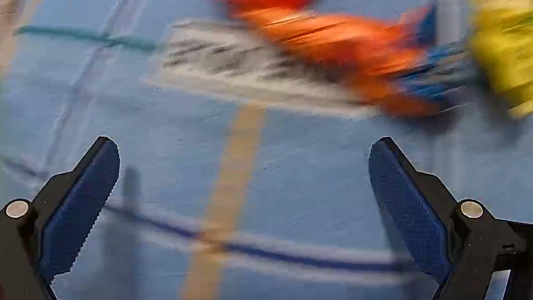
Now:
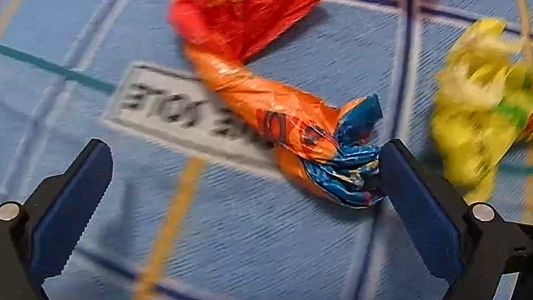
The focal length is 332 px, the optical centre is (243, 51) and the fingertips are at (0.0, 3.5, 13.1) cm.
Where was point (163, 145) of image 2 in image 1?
[213, 97]
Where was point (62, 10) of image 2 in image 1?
out of view
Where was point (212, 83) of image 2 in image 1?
[262, 29]
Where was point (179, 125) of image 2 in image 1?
[230, 74]
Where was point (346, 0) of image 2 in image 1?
out of view
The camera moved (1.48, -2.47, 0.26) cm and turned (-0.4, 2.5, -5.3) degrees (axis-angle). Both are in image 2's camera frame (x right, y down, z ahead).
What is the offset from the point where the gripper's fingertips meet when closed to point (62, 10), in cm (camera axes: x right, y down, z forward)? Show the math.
In image 1: out of view, so can't triangulate
Estimated depth ~ 17.7 cm
Right of the camera ~ -10.9 cm
Down from the camera ~ -2.4 cm
Offset = (right, down, depth) - fingertips = (-10.9, -2.4, 17.7) - (0.0, 3.5, 13.1) = (-10.9, -5.9, 4.6) cm
Would the fingertips close on that exact spot? no
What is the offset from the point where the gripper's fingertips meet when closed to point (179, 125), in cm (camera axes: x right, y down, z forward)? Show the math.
In image 1: (230, 74)
Lens distortion: small
With the camera's turn undone = (230, 74) rotated by (0.4, -2.5, 5.3) degrees = (214, 70)
Parallax in y = 70 - 125 = -55 px
Pixels from centre = 70 - 51 = 19 px
Depth = (focal length * move down - pixels from centre * move ahead) / parallax = (332 * (-2.47) - 19 * 0.26) / (-55) = (-820.04 - 4.94) / (-55) = -824.98 / (-55) = 15.0 cm
Right of the camera ~ -3.0 cm
Down from the camera ~ 3.5 cm
Offset = (right, down, depth) - fingertips = (-3.0, 3.5, 15.0) - (0.0, 3.5, 13.1) = (-3.0, 0.0, 1.9) cm
Would the fingertips close on that exact spot? no
